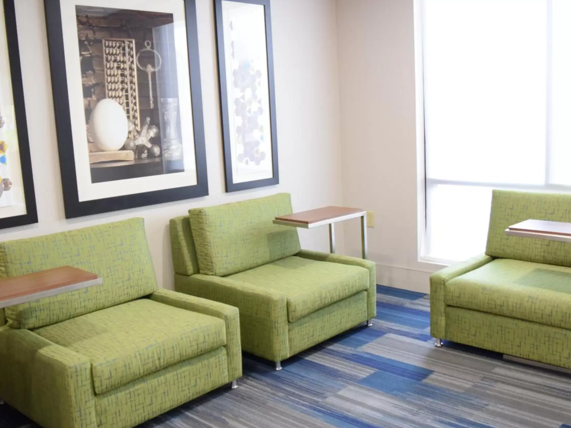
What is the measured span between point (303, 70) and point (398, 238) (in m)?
1.37

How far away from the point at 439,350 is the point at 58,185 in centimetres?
221

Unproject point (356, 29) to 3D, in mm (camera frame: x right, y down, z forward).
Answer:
(511, -1318, 4747)

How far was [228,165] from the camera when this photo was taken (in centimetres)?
415

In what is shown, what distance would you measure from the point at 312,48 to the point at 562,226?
2252mm

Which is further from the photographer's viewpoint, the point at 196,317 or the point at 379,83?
the point at 379,83

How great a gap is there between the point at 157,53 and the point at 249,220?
108 cm

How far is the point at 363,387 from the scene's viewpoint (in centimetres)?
319

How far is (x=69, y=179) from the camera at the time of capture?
11.1 ft

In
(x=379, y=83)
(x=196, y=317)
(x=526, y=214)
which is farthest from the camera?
(x=379, y=83)

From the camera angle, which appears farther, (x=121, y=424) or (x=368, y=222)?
(x=368, y=222)

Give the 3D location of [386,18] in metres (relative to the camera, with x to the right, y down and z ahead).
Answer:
(0.69, -1.35, 4.56)

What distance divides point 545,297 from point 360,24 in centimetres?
246

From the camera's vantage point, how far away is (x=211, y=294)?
3639 millimetres

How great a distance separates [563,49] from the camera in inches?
151

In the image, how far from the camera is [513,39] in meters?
4.06

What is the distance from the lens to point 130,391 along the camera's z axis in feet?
9.01

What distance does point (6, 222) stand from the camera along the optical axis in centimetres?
320

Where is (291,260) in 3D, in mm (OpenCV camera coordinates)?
(38, 289, 4069)

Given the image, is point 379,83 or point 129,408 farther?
point 379,83

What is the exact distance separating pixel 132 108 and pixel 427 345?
2092 mm

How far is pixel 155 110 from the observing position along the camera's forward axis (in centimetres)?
372

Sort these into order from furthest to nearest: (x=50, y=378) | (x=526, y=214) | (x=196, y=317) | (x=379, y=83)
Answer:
(x=379, y=83) > (x=526, y=214) > (x=196, y=317) > (x=50, y=378)
